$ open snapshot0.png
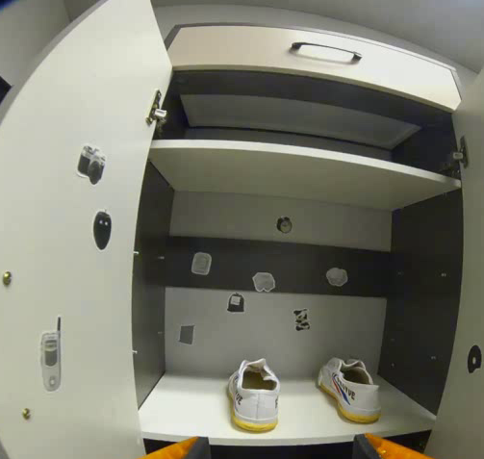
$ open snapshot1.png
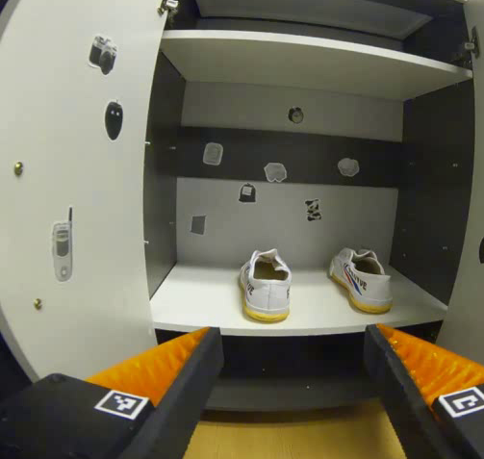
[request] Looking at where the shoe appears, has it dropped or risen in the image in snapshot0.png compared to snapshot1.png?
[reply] dropped
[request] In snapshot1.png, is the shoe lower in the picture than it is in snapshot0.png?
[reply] no
